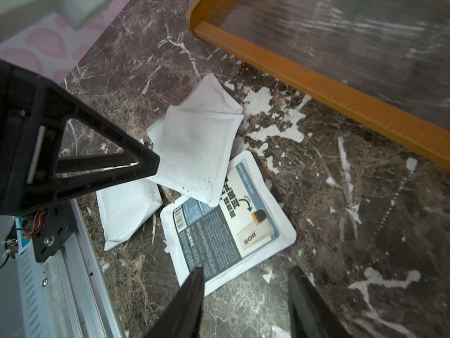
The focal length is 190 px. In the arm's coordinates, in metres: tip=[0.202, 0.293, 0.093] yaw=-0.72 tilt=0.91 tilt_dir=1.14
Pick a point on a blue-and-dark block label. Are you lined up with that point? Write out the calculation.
Blue-and-dark block label: at (227, 231)
Going straight down, the gripper lands at: (278, 268)
Offset right in the picture: about -0.048 m
Offset up in the picture: about 0.031 m
Picture right, in the arm's axes = (cos(yaw), sin(yaw)) = (cos(-0.72), sin(-0.72)) = (0.752, -0.659)
Picture up, in the arm's axes = (-sin(yaw), cos(yaw)) = (0.659, 0.752)
Move = offset right * picture right + offset up * picture up = -0.048 * (0.752, -0.659) + 0.031 * (0.659, 0.752) = (-0.016, 0.055) m
Target = tip + move = (0.202, 0.293) + (-0.016, 0.055) = (0.186, 0.348) m
Distance to move = sqrt((-0.016)^2 + 0.055^2) = 0.057 m
Lined up (within 0.02 m)? 0.057 >= 0.02, so no
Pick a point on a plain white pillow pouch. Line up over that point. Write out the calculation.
Plain white pillow pouch: at (194, 152)
Going straight down, the gripper lands at: (278, 268)
Offset right in the picture: about -0.085 m
Offset up in the picture: about 0.110 m
Picture right, in the arm's axes = (cos(yaw), sin(yaw)) = (cos(-0.72), sin(-0.72)) = (0.752, -0.659)
Picture up, in the arm's axes = (-sin(yaw), cos(yaw)) = (0.659, 0.752)
Move = offset right * picture right + offset up * picture up = -0.085 * (0.752, -0.659) + 0.110 * (0.659, 0.752) = (0.009, 0.139) m
Target = tip + move = (0.202, 0.293) + (0.009, 0.139) = (0.211, 0.432) m
Distance to move = sqrt(0.009^2 + 0.139^2) = 0.139 m
Already lined up (within 0.02 m)? 0.139 >= 0.02, so no
